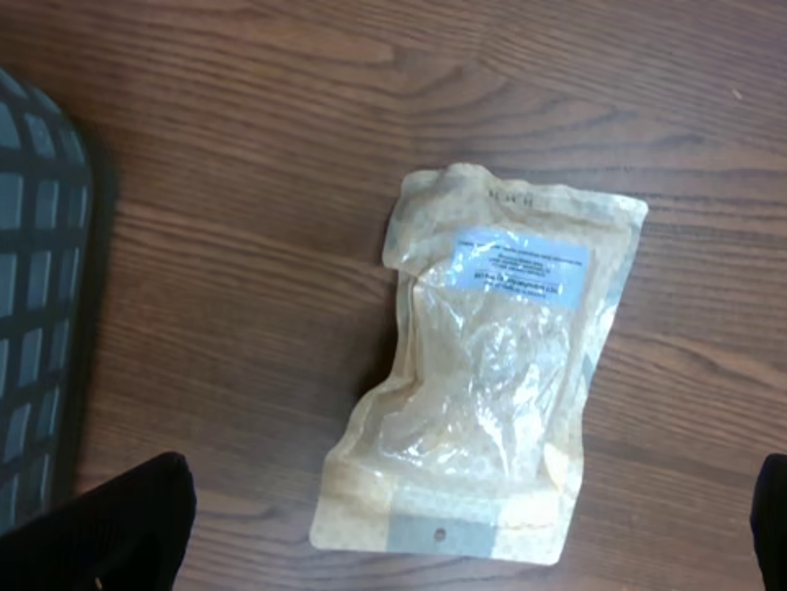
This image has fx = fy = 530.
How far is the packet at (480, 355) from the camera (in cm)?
31.0
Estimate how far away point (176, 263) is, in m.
0.315
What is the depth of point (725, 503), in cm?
34.1
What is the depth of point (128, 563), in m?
0.081
